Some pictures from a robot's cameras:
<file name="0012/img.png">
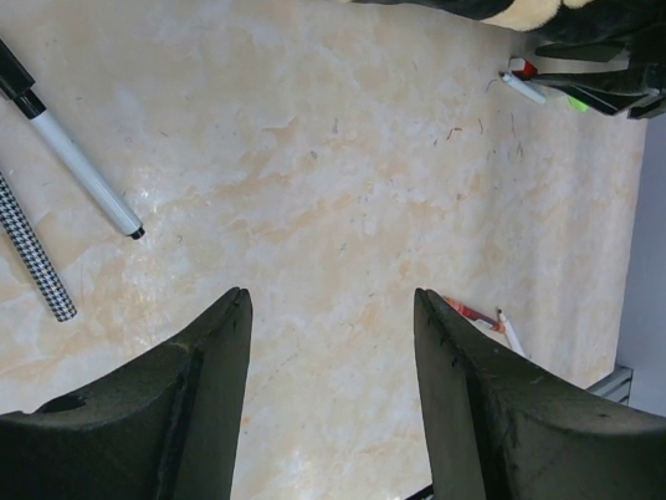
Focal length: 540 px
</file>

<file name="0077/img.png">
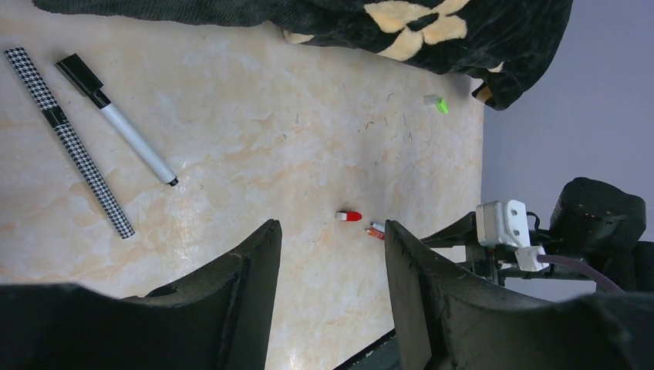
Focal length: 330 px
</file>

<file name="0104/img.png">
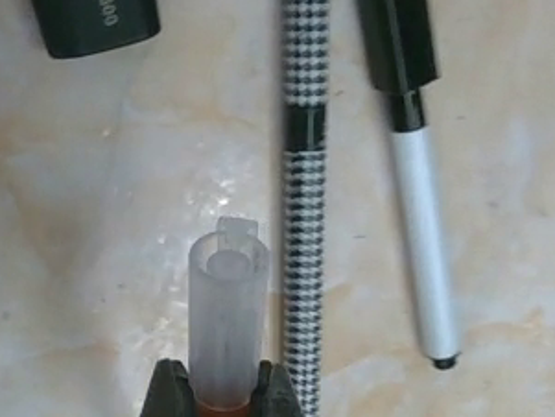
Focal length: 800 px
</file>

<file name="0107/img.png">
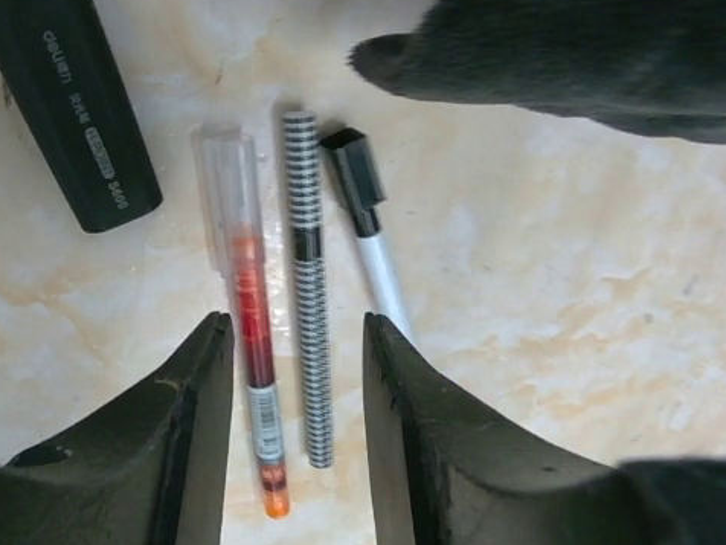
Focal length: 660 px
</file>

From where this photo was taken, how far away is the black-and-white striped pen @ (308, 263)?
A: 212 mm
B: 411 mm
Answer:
A
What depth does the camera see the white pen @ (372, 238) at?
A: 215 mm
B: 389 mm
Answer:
A
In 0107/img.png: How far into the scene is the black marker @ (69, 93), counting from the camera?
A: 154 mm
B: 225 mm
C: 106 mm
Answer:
A
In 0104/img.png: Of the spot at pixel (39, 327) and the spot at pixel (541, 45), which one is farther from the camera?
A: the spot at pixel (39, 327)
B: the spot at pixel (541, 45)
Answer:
B
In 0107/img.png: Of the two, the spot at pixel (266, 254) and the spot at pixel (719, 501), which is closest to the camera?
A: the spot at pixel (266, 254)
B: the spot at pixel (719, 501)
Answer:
B
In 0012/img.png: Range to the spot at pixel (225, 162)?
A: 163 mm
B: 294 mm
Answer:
B
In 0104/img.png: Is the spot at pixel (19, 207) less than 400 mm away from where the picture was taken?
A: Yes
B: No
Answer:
A
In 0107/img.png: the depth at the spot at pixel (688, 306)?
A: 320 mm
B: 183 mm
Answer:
A
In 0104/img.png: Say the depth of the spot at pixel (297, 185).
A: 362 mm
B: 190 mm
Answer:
B
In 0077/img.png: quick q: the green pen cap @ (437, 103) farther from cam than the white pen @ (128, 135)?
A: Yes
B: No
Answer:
A
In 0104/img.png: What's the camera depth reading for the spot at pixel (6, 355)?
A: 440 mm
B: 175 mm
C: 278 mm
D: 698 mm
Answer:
B
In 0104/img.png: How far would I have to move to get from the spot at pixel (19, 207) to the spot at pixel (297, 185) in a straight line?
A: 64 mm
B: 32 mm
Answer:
A
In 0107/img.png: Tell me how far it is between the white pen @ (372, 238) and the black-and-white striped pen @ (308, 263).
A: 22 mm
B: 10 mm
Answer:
A
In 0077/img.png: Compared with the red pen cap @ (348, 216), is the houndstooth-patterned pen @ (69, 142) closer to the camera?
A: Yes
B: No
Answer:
A
